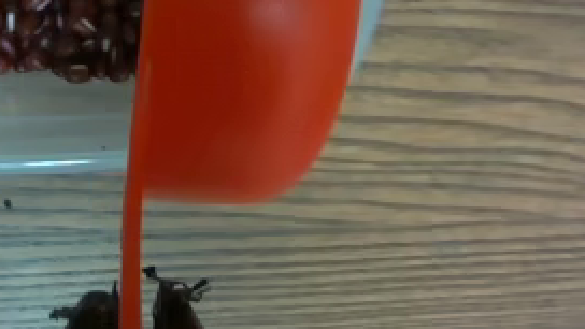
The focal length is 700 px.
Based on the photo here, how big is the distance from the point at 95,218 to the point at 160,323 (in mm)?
160

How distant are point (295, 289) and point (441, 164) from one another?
0.070 meters

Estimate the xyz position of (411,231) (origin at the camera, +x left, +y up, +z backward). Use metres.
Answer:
(-0.042, -0.024, -0.278)

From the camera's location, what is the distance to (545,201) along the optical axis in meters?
0.293

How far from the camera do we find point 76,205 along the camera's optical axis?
22.9 cm

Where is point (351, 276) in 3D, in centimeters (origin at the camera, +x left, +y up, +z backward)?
(-2.0, -4.1, -27.7)

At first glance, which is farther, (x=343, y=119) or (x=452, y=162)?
(x=452, y=162)

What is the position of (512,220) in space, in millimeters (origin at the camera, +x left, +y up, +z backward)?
(-81, -20, -291)

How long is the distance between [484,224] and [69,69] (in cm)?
17.9

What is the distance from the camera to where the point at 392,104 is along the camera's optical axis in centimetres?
25.5

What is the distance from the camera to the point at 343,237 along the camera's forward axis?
0.883 feet

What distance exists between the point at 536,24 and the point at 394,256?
0.098 m

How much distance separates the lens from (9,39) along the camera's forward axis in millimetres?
165

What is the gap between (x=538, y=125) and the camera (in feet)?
0.912

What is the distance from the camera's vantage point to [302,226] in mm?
262

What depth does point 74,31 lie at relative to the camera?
6.65 inches

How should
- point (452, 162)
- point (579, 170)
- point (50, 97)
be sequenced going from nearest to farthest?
1. point (50, 97)
2. point (452, 162)
3. point (579, 170)

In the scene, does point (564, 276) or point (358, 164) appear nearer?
point (358, 164)

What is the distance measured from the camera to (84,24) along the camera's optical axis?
6.66 inches

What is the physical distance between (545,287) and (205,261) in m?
0.141

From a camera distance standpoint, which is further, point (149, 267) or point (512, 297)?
point (512, 297)

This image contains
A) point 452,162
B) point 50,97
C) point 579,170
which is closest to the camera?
point 50,97

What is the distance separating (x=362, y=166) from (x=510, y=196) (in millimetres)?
63
